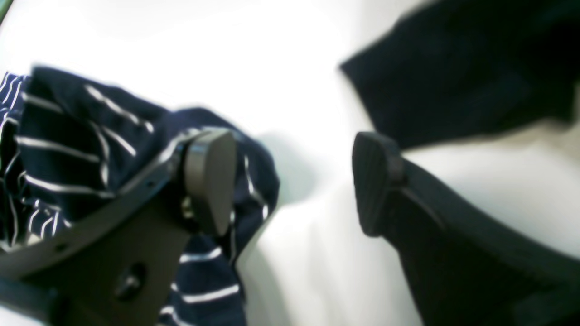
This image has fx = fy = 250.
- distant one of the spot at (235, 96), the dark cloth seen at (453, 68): the spot at (235, 96)
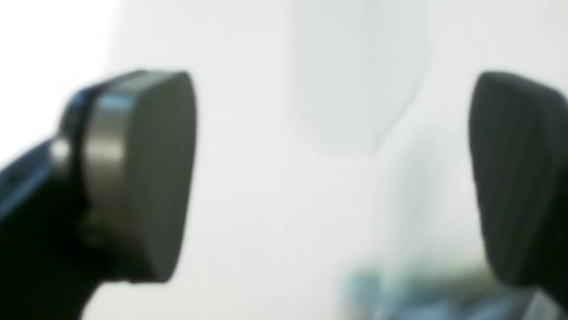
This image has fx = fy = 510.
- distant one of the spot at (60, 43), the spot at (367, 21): the spot at (367, 21)
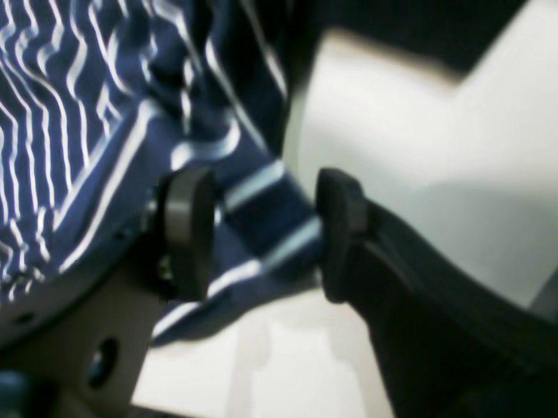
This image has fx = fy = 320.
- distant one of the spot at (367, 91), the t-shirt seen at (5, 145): the t-shirt seen at (5, 145)
